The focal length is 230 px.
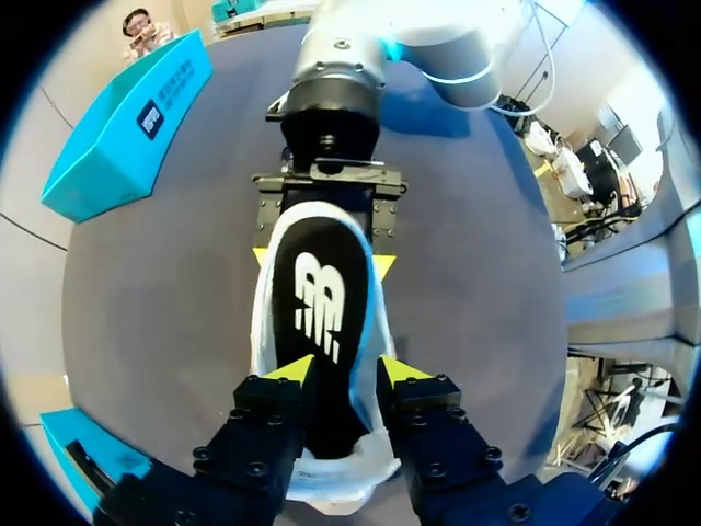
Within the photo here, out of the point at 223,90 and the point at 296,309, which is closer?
the point at 296,309

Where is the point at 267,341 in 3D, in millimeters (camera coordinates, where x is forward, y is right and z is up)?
(131, -49, -45)

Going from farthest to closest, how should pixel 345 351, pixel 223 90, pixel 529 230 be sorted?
pixel 223 90 → pixel 529 230 → pixel 345 351

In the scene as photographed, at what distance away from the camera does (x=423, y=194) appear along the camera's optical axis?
0.860ft

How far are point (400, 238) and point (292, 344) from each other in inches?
6.54

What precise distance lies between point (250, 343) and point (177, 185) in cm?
24.4

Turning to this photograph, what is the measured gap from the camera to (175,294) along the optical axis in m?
0.218

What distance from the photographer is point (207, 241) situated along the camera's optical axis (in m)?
0.234

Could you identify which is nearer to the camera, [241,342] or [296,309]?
[296,309]

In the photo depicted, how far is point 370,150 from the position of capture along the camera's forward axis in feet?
0.539

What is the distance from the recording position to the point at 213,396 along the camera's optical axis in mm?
196

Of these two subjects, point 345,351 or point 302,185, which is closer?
point 345,351

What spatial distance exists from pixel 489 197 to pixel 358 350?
0.280 metres

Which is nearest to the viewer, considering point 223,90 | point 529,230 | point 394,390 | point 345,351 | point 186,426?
point 394,390

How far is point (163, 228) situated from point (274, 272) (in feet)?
0.784

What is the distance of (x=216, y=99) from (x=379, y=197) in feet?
1.281

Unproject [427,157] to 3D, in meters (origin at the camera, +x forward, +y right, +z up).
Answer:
(0.277, 0.108, 0.152)

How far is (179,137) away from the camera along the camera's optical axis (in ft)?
0.883

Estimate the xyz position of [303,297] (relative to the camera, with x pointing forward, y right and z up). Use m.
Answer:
(0.127, -0.025, -0.016)

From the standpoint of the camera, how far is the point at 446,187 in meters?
0.267

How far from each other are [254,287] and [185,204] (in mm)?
159

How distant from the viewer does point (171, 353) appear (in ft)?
0.661

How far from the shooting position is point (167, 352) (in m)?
0.201
